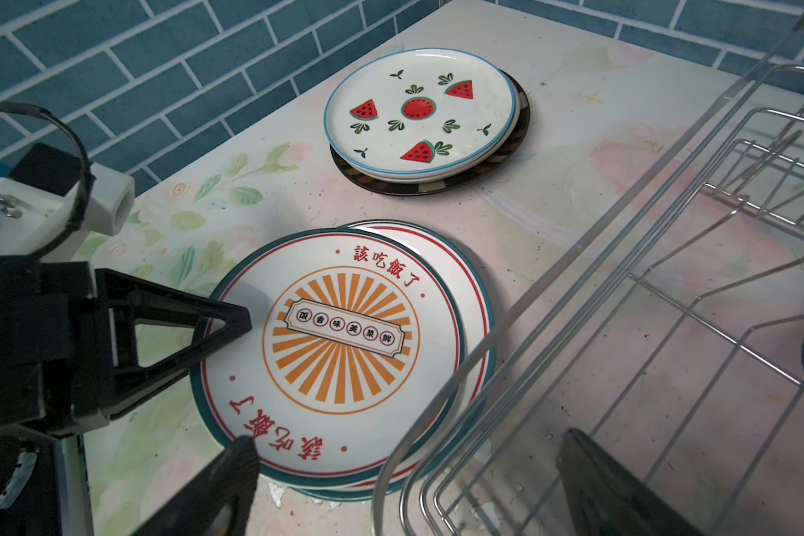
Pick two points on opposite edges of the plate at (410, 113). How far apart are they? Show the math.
True size: about 20.7 cm
Opposite edges: (330, 142), (510, 82)
Size in the image = sqrt((510 - 330)^2 + (142 - 82)^2) = 190 px
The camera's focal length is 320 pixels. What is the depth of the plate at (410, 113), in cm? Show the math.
Depth = focal length * true size / size in the image = 320 * 20.7 / 190 = 34.9 cm
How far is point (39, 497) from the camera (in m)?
0.233
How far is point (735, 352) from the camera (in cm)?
21.8
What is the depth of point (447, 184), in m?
0.308
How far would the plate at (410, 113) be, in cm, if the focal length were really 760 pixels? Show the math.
Depth = focal length * true size / size in the image = 760 * 20.7 / 190 = 82.8 cm
